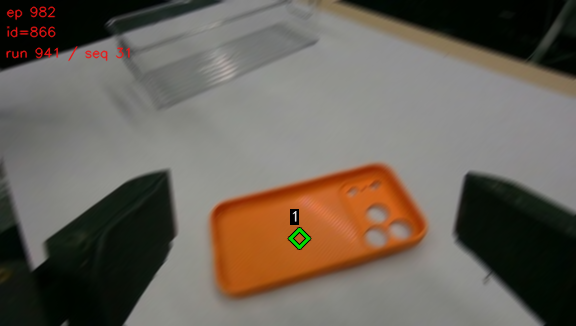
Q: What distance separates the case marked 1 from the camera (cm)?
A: 22.3 centimeters
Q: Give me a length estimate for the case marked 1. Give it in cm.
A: 15.6 centimeters
